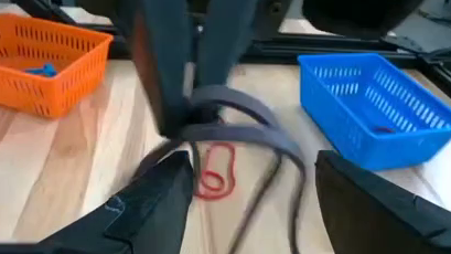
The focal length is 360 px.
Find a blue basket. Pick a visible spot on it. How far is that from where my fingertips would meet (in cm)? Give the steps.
Where the fingertips would meet: at (261, 169), depth ≈ 10.9 cm
Blue basket: at (388, 125), depth ≈ 41.2 cm
Ahead = object depth − fingertip depth = 41.2 − 10.9 = 30.3 cm
Right of the fingertips ≈ 17.6 cm
Down from the fingertips ≈ 0.2 cm
Total distance = √(ahead² + right² + down²) = √(30.3² + 17.6² + 0.2²) = 35.0 cm
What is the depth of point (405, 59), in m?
0.540
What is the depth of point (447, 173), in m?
0.356
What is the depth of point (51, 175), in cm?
30.3
